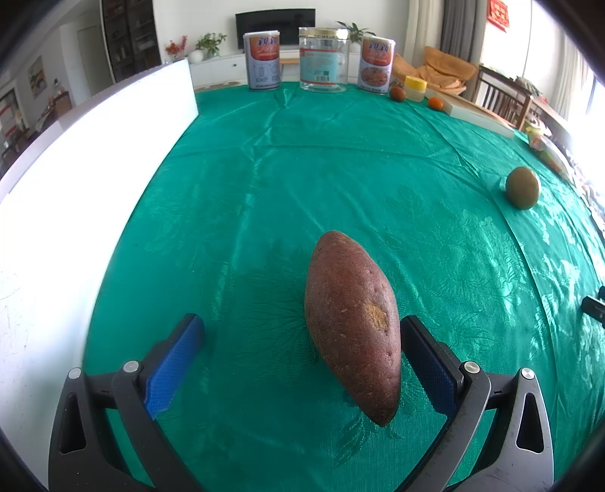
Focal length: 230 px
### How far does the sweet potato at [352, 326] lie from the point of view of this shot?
7.7 cm

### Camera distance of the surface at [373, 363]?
7.1 cm

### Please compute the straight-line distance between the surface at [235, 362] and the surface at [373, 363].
6.6 cm

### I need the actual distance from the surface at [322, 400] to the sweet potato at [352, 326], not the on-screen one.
4.5 cm

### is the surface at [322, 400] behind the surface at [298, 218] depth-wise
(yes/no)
no

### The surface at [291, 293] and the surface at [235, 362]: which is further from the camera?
the surface at [291, 293]

